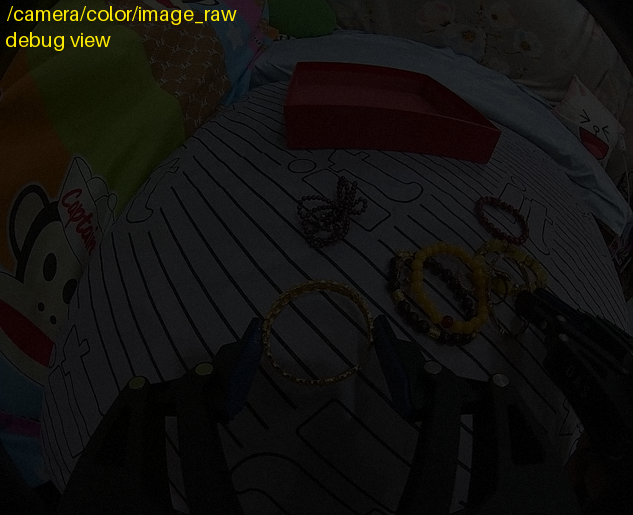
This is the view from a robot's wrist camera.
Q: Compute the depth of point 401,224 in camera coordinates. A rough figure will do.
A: 7 inches.
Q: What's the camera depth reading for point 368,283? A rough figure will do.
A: 6 inches.
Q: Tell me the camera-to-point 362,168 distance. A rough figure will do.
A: 8 inches.
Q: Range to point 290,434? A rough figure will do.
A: 4 inches.
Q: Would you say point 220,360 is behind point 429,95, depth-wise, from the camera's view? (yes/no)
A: No.
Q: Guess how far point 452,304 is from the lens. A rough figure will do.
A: 5 inches.
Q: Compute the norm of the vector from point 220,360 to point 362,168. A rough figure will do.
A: 8 inches.
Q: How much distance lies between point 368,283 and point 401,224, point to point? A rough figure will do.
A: 2 inches.
